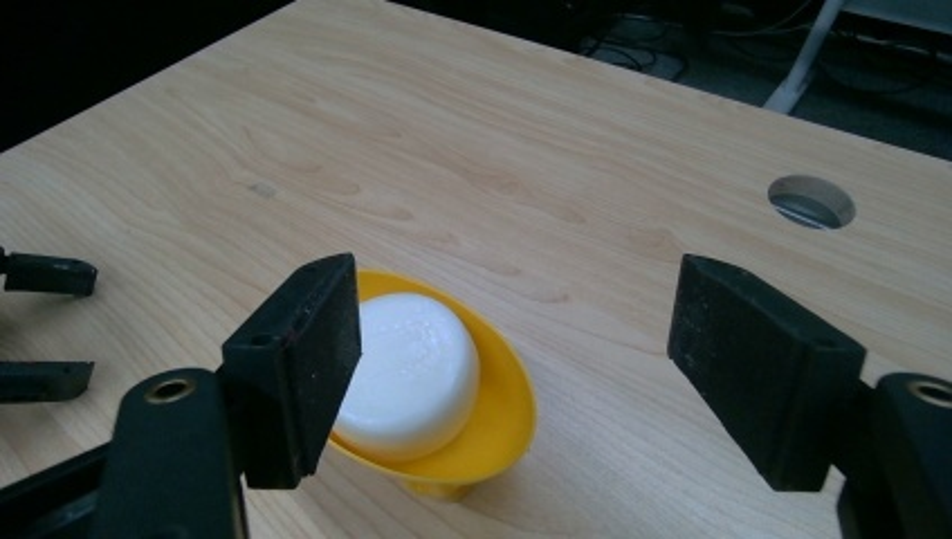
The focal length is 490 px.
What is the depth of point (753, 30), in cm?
155.3
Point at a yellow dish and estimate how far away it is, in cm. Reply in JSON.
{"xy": [488, 448], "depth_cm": 18.4}
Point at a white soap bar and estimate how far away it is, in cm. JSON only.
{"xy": [412, 394], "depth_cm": 17.9}
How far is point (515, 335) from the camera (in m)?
0.263
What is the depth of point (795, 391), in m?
0.069
